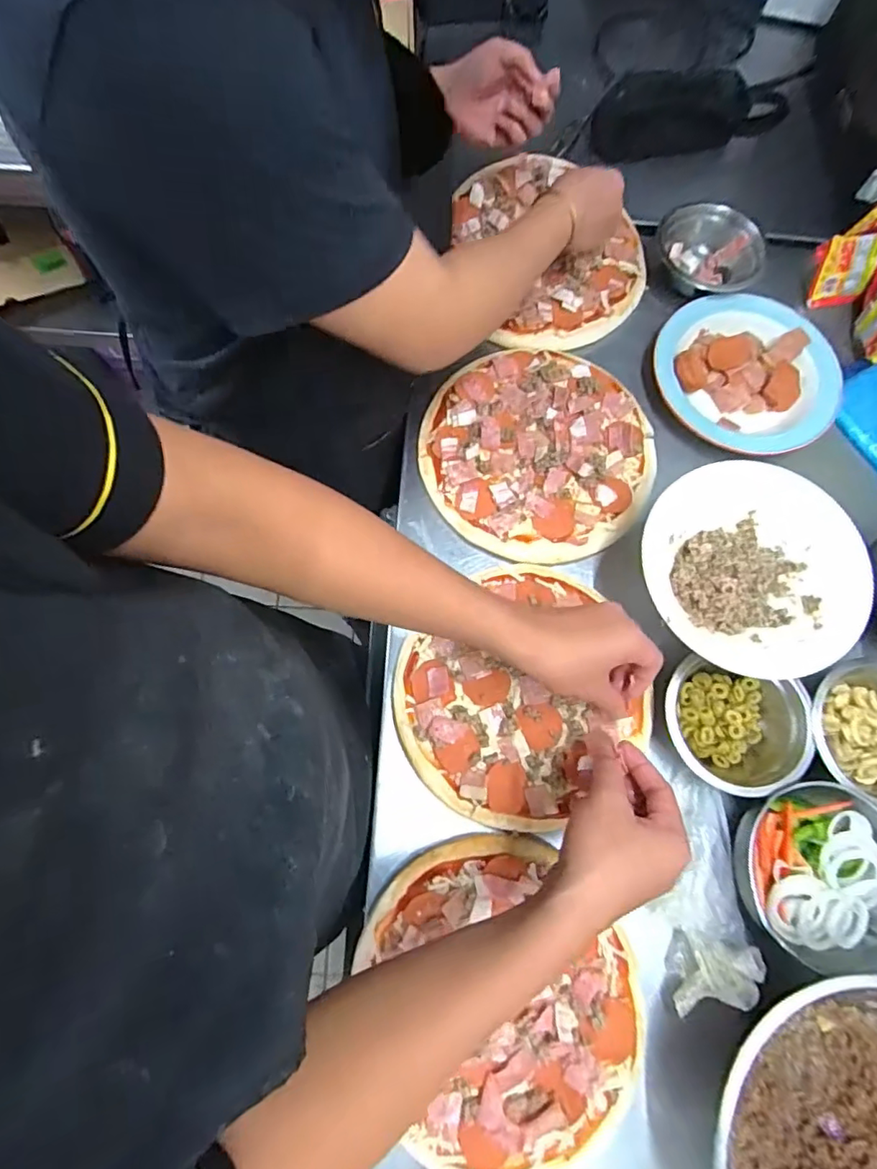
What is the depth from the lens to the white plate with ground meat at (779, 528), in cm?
52.0
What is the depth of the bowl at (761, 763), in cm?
51.3
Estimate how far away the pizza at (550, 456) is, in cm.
59.8
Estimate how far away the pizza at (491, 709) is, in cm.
52.3
